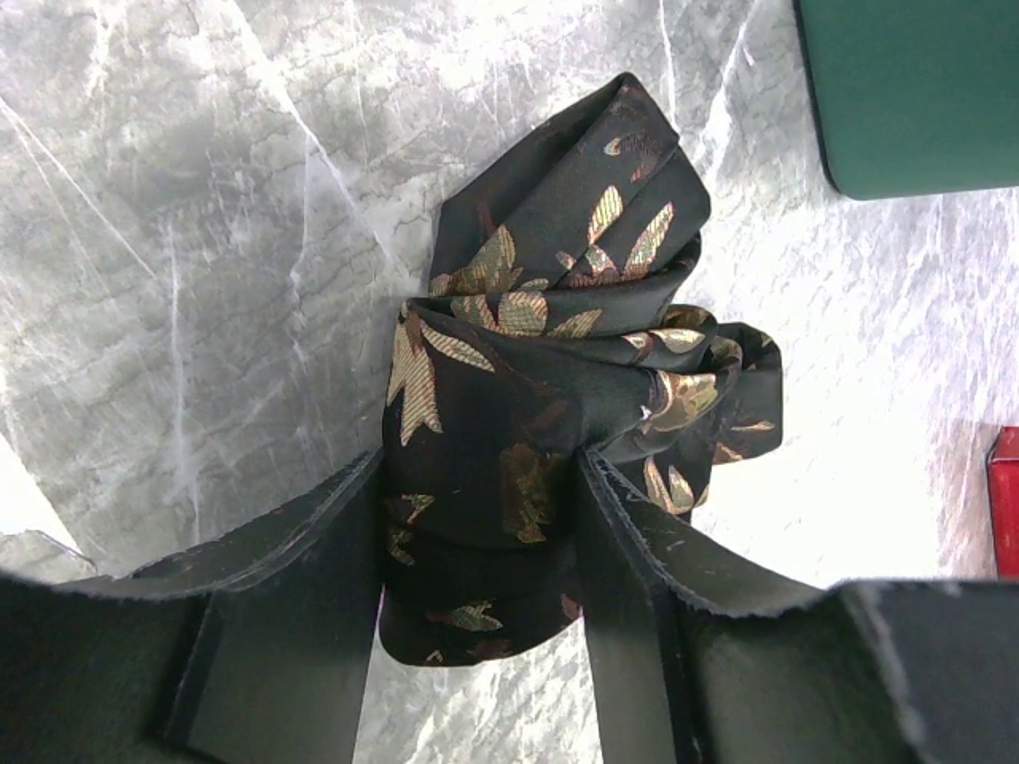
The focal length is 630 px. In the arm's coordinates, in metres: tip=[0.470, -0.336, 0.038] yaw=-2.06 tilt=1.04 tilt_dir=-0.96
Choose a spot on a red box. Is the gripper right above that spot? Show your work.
Red box: pixel (1003, 465)
Spot straight below the gripper: (482, 460)
Gap right in the picture ≈ 0.445 m
Gap up in the picture ≈ -0.034 m
Picture right, in the arm's axes = (cos(yaw), sin(yaw)) = (cos(-2.06), sin(-2.06)) = (-0.470, -0.883)
Picture up, in the arm's axes = (-sin(yaw), cos(yaw)) = (0.883, -0.470)
Move = gap right * picture right + gap up * picture up = 0.445 * (-0.470, -0.883) + (-0.034) * (0.883, -0.470) = (-0.239, -0.377) m
Goal = tip + move = (0.470, -0.336) + (-0.239, -0.377) = (0.231, -0.713) m
Distance to move = sqrt((-0.239)^2 + (-0.377)^2) = 0.446 m
Lined up (within 0.02 m)? 0.446 >= 0.02, so no
